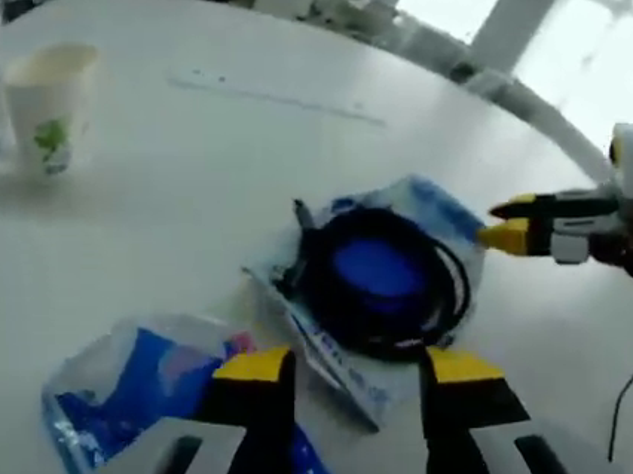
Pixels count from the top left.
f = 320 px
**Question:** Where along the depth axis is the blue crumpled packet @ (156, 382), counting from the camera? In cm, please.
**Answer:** 9.0 centimeters from the camera.

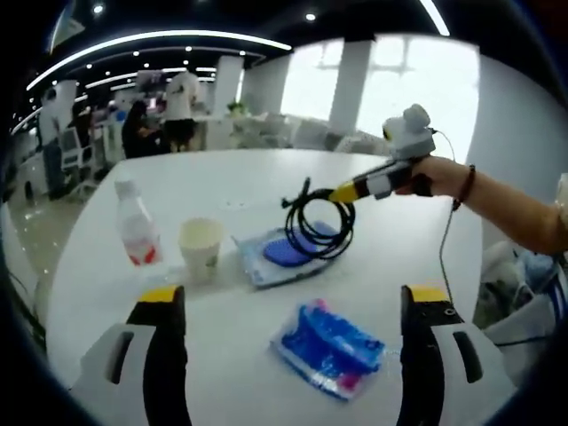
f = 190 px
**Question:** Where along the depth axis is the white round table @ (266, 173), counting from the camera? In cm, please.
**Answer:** 71.1 centimeters from the camera.

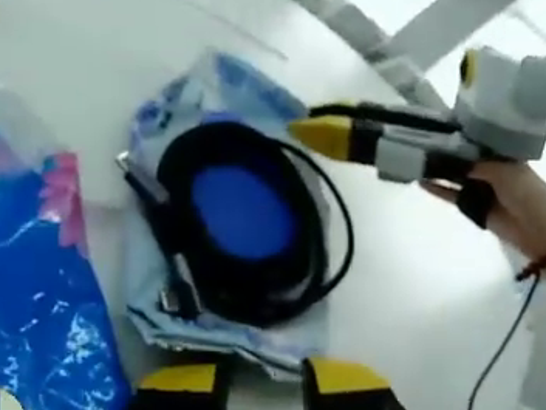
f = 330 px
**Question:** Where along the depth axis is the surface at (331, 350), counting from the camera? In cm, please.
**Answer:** 16.4 centimeters from the camera.

